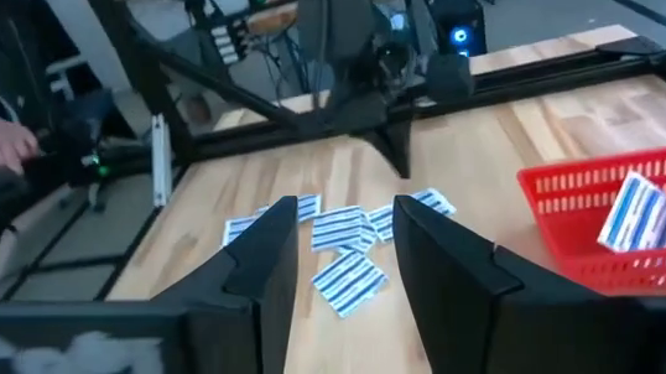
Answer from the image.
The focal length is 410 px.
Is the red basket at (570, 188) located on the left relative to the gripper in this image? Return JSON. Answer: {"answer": false}
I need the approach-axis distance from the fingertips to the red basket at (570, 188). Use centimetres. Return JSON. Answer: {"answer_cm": 24.9}
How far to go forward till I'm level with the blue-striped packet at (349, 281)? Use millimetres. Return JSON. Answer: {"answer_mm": 241}
